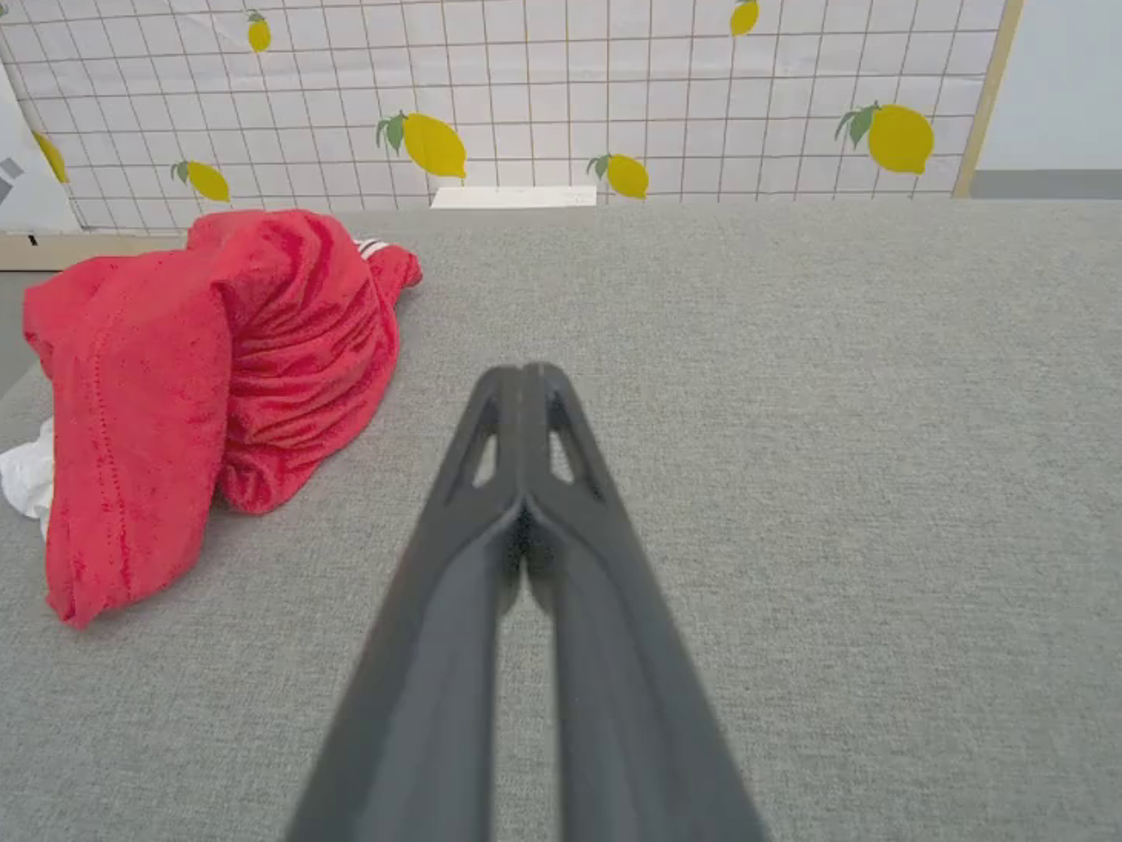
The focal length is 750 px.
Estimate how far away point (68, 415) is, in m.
0.265
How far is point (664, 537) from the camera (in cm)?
26.6
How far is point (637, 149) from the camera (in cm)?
96.7
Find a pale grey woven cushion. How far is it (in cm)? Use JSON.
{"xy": [1044, 449], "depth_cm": 28.1}
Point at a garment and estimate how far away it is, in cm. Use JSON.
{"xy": [219, 344], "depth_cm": 25.5}
